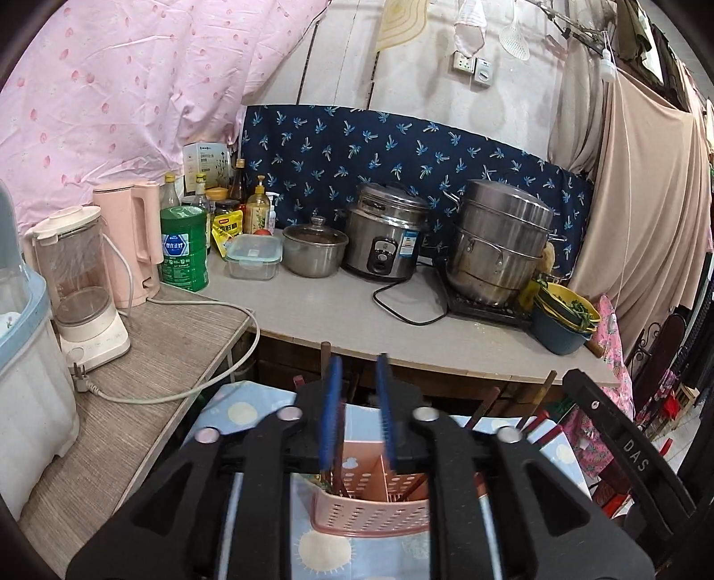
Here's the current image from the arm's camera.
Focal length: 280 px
Which one's further back, the point at [364, 466] or the point at [505, 84]?
Options: the point at [505, 84] | the point at [364, 466]
Answer: the point at [505, 84]
Give me the depth of the point at [141, 147].
Options: 44.6cm | 27.9cm
Answer: 44.6cm
What's the distance from my viewpoint to the point at [437, 279]?
Options: 147.2cm | 93.2cm
Answer: 93.2cm
What is the distance between the camera and the point at [550, 170]?
Options: 81.9cm | 224.0cm | 135.5cm | 370.4cm
Answer: 81.9cm
Could you estimate how far the point at [335, 82] is from the camera?
Options: 43.6cm | 86.9cm
Answer: 86.9cm
How far back from the lens is the point at [551, 265]?
Options: 160.4cm | 75.3cm
Answer: 75.3cm
